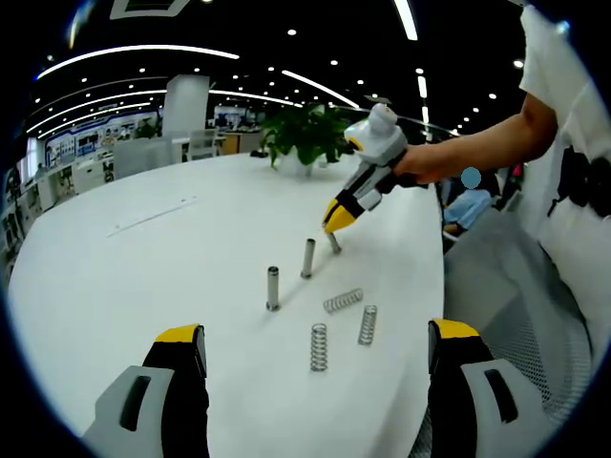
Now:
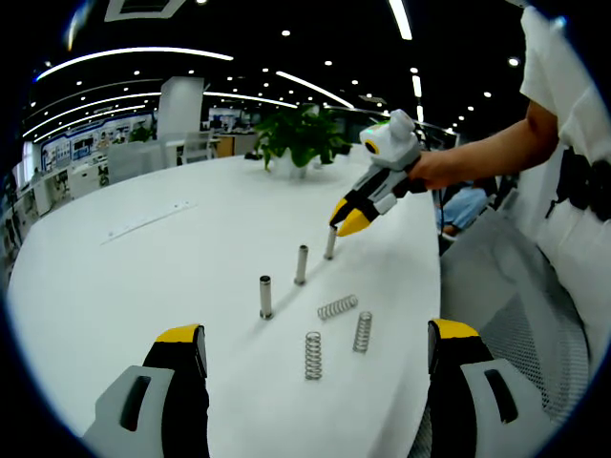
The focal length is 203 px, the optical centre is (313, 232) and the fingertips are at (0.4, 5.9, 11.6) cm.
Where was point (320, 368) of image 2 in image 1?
[326, 359]
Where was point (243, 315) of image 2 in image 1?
[249, 307]
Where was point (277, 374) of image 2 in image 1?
[282, 365]
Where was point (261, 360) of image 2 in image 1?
[266, 351]
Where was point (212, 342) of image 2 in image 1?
[216, 337]
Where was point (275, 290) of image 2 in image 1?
[282, 282]
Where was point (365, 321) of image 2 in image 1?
[370, 314]
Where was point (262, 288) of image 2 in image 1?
[269, 279]
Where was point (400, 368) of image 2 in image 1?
[403, 363]
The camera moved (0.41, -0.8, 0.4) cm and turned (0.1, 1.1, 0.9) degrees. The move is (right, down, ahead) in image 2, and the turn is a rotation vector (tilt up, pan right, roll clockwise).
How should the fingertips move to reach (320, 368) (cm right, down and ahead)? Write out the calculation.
Same point in image 1: (326, 359)
Lens distortion: too large to triangulate
Depth ≈ 17.0 cm
Right of the camera ≈ 0.7 cm
Down from the camera ≈ 13.7 cm
Offset = (right, down, depth) − fingertips = (0.7, 13.7, 17.0) − (0.4, 5.9, 11.6) = (0.3, 7.8, 5.4) cm
Is that point where the fingertips would close? no
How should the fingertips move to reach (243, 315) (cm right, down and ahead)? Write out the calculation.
Same point in image 1: (249, 307)
Lens distortion: small
Without the rotation = (249, 307) rotated by (-0.1, -1.1, -0.9) degrees = (246, 309)
Shift in y = 309 − 315 = -6 px, too small to triangulate
Depth ≈ 21.7 cm
Right of the camera ≈ -8.3 cm
Down from the camera ≈ 9.9 cm
Offset = (right, down, depth) − fingertips = (-8.3, 9.9, 21.7) − (0.4, 5.9, 11.6) = (-8.7, 4.0, 10.1) cm
Is that point where the fingertips would close? no
